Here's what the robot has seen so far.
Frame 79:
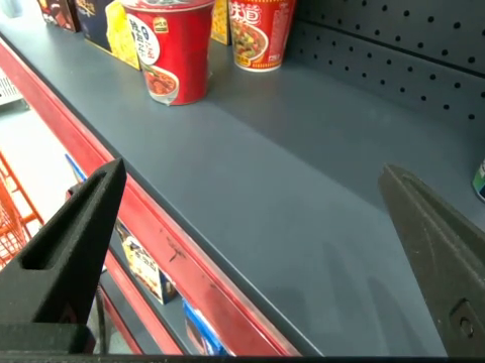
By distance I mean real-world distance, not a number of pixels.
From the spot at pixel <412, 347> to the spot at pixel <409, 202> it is 13.0cm.
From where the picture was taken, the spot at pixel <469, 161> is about 30.7cm away.
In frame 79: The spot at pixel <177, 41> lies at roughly 31.7cm from the camera.
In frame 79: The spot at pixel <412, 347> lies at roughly 18.8cm from the camera.
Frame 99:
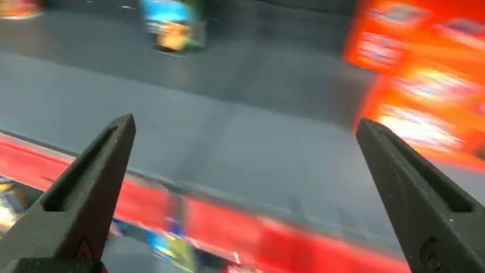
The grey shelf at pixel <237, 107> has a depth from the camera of 31.1cm.
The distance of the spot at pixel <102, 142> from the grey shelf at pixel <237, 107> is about 21.9cm.
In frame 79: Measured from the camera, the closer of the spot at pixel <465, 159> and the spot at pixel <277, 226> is the spot at pixel <277, 226>.
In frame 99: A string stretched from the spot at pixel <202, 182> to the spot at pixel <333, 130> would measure 14.0cm.
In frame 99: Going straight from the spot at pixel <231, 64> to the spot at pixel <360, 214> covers 23.6cm.
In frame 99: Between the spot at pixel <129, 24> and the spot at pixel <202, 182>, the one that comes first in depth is the spot at pixel <202, 182>.
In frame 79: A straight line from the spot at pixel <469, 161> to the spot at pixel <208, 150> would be 23.7cm long.
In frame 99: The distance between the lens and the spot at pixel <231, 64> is 37.1cm.
